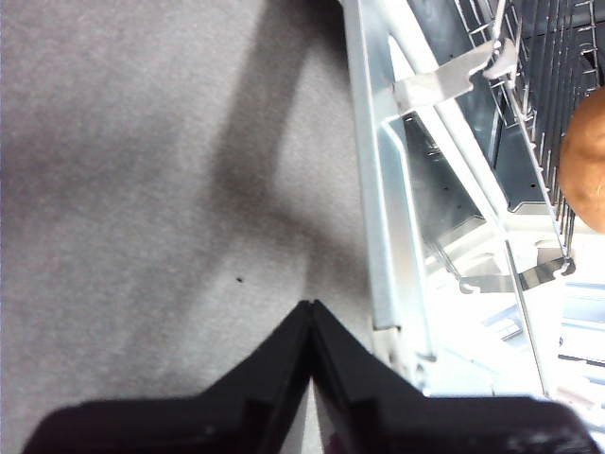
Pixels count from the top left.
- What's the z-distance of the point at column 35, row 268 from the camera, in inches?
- 5.0 inches
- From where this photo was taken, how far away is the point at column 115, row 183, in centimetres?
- 14.7 centimetres
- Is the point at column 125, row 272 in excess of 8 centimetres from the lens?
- yes
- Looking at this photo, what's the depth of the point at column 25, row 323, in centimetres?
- 12.6 centimetres
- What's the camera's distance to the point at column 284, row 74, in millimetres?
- 214 millimetres
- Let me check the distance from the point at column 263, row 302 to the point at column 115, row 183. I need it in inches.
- 3.5 inches
